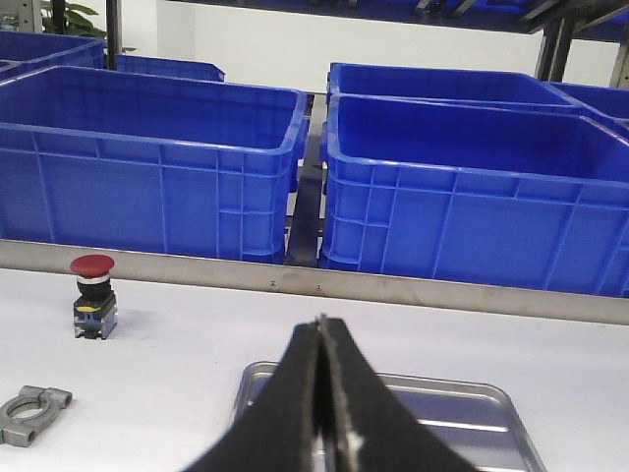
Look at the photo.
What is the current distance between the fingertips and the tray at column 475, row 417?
Around 343 millimeters
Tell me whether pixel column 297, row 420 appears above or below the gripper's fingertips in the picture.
Below
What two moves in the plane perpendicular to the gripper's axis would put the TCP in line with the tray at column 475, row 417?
Right: 131 millimeters; down: 221 millimeters
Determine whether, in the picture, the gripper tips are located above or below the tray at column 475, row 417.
Above
